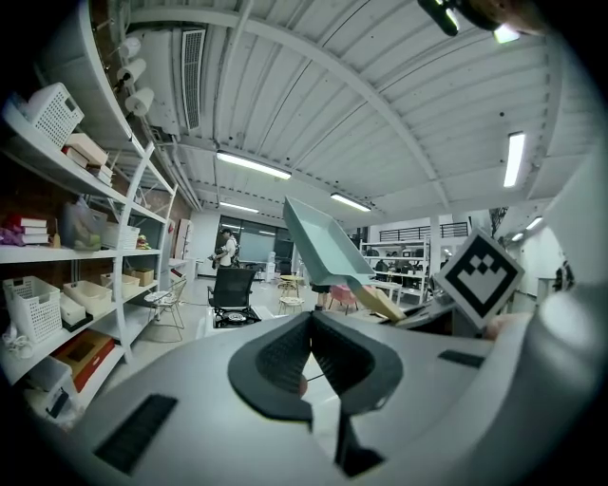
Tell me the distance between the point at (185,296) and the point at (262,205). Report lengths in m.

Close to 3.32 m.

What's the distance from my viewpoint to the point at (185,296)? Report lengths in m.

2.53 m, roughly.

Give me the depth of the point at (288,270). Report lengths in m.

5.15 m from the camera.

